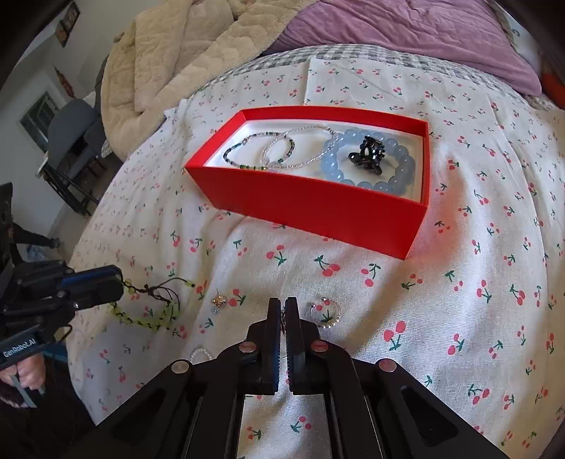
sensor-to-red box @ (317, 208) distance: 129 millimeters
measured distance the spot at pixel (186, 180) to the red box @ (317, 208): 161 millimeters
the black hair clip @ (367, 155) rearward offset from the spot at pixel (455, 293): 28 millimeters
